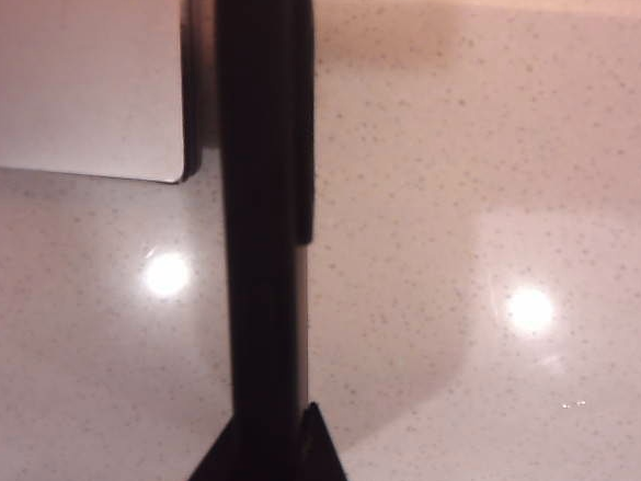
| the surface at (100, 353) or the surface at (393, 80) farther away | surface at (100, 353) |
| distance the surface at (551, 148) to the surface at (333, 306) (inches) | 3.3 |
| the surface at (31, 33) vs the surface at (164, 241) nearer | surface at (31, 33) |
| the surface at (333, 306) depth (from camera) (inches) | 6.6 |
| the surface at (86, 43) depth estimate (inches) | 4.9 |
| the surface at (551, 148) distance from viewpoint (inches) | 5.6 |
